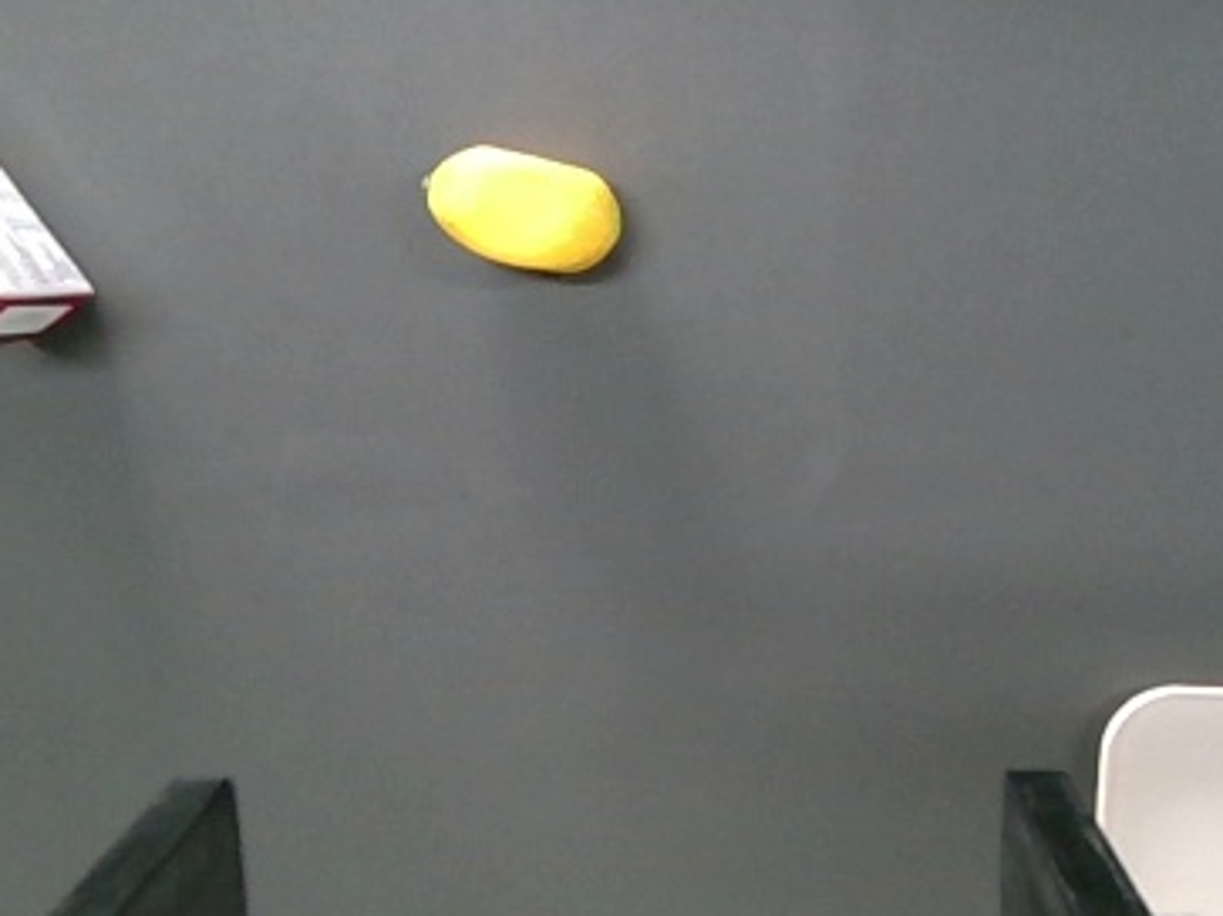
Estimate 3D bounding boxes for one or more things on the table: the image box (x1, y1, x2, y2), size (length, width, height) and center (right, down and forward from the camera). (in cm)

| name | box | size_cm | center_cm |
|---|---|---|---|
| yellow lemon | [425, 145, 623, 276] | [8.0, 4.7, 3.8] | [-3.6, -10.7, 56.2] |

